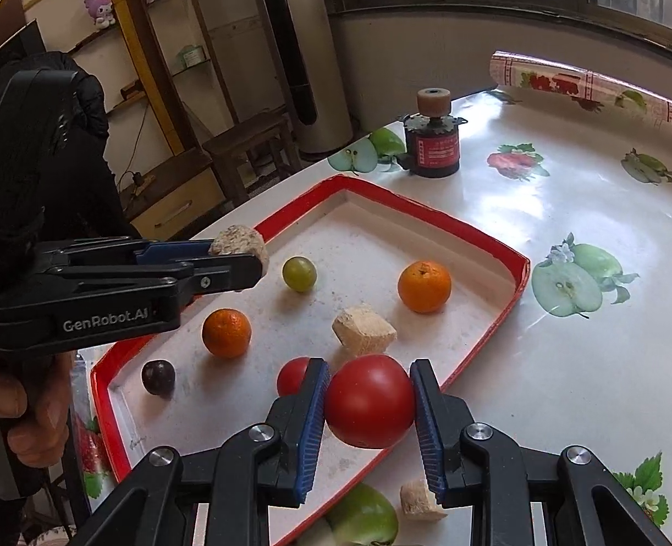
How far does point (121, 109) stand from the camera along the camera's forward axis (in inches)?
57.32

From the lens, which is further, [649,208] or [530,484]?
[649,208]

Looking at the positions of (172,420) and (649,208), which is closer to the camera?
(172,420)

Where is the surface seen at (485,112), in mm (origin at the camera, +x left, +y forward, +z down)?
(-214, 422, -238)

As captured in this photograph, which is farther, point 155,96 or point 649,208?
point 155,96

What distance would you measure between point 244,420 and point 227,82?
1967mm

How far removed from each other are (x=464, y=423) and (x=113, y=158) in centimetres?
211.7

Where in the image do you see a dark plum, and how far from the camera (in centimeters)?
[158,376], 21.4 centimeters

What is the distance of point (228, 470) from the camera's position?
0.06 meters

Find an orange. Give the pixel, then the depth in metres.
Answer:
(423,286), 0.208 metres

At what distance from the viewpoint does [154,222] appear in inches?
60.70

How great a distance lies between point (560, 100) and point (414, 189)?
0.32 m

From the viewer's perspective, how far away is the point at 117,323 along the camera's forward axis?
101 mm

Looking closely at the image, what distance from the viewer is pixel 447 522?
133 millimetres

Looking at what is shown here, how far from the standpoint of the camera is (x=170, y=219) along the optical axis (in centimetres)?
159.5

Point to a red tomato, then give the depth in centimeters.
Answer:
(369, 400), 9.3 centimeters

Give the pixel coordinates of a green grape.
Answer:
(298, 273)

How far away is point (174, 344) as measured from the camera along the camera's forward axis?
25.8 centimetres

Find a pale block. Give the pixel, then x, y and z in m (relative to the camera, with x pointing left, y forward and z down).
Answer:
[363, 329], at (-0.016, 0.195, 0.033)

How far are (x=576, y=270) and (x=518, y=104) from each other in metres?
0.35

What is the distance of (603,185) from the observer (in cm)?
27.2

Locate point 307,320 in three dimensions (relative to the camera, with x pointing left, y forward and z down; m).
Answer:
(0.021, 0.243, 0.035)
